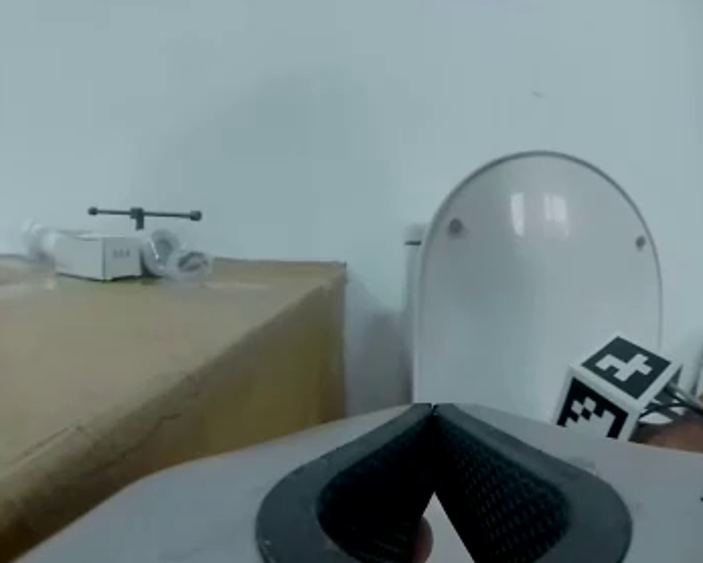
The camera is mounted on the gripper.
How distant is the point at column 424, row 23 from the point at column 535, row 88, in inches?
roughly 10.8 in

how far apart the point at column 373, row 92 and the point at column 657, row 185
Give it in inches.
That's roughly 27.8 in.

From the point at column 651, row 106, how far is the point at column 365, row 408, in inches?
~39.0 in

